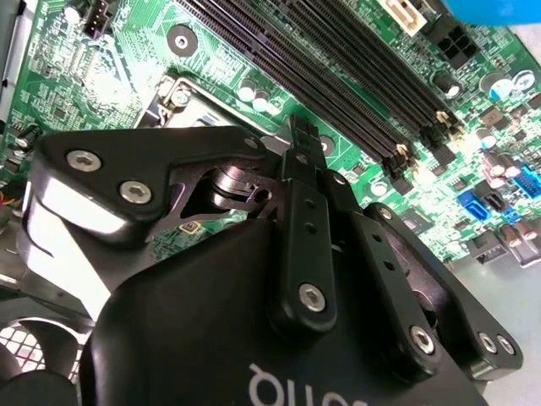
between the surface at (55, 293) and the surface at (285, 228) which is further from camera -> The surface at (55, 293).
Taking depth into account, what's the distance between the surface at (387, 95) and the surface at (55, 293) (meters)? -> 0.190 metres.
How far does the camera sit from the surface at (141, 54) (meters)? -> 0.137 metres.
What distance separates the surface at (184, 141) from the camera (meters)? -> 0.100 metres.
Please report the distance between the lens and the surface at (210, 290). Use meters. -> 0.067 metres.
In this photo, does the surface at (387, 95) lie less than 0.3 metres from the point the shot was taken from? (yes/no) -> Yes.
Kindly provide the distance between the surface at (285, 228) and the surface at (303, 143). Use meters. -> 0.066 metres.
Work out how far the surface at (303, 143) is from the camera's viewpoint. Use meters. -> 0.142 metres.
